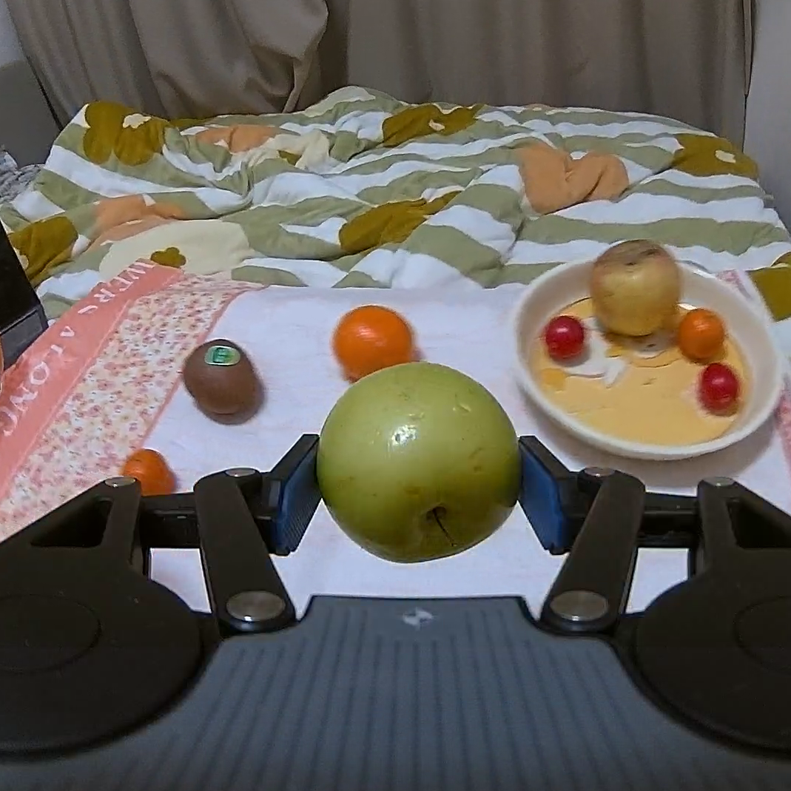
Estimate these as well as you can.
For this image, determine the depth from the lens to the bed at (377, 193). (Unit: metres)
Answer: About 1.019 m.
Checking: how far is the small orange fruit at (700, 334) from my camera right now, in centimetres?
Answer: About 35.7 cm.
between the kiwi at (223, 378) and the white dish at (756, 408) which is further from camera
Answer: The kiwi.
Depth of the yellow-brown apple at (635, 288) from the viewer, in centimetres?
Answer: About 36.0 cm.
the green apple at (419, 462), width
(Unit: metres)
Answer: About 0.046 m.
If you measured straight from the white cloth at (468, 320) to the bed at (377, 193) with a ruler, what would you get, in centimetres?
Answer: About 63.5 cm.
